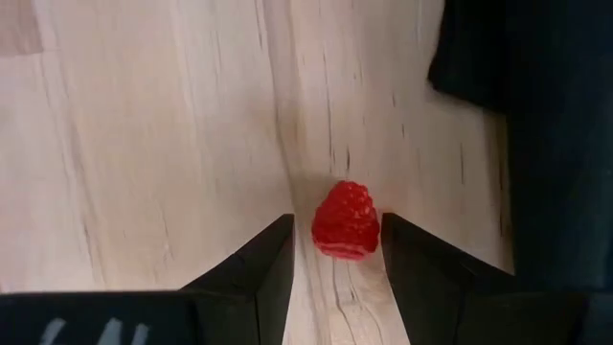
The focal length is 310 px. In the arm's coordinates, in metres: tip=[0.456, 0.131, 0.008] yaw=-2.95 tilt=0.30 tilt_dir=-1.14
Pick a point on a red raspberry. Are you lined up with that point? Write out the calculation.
Red raspberry: at (346, 223)
Spot straight below the gripper: (342, 225)
Error right in the picture ≈ 0.001 m
Error up in the picture ≈ 0.001 m
Picture right, in the arm's axes = (cos(yaw), sin(yaw)) = (cos(-2.95), sin(-2.95)) = (-0.982, -0.190)
Picture up, in the arm's axes = (-sin(yaw), cos(yaw)) = (0.190, -0.982)
Move = error right × picture right + error up × picture up = 0.001 × (-0.982, -0.190) + 0.001 × (0.190, -0.982) = (-0.001, -0.001) m
Goal = tip + move = (0.456, 0.131) + (-0.001, -0.001) = (0.455, 0.130) m
Distance to move = √((-0.001)² + (-0.001)²) = 0.001 m
Lined up (within 0.02 m)? 0.001 < 0.02, so yes
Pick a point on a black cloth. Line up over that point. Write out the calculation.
Black cloth: at (522, 61)
Spot straight below the gripper: (342, 225)
Error right in the picture ≈ 0.052 m
Error up in the picture ≈ 0.052 m
Picture right, in the arm's axes = (cos(yaw), sin(yaw)) = (cos(-2.95), sin(-2.95)) = (-0.982, -0.190)
Picture up, in the arm's axes = (-sin(yaw), cos(yaw)) = (0.190, -0.982)
Move = error right × picture right + error up × picture up = 0.052 × (-0.982, -0.190) + 0.052 × (0.190, -0.982) = (-0.041, -0.061) m
Goal = tip + move = (0.456, 0.131) + (-0.041, -0.061) = (0.415, 0.070) m
Distance to move = √((-0.041)² + (-0.061)²) = 0.073 m
Lined up before moving (within 0.02 m)? 0.073 ≥ 0.02, so no
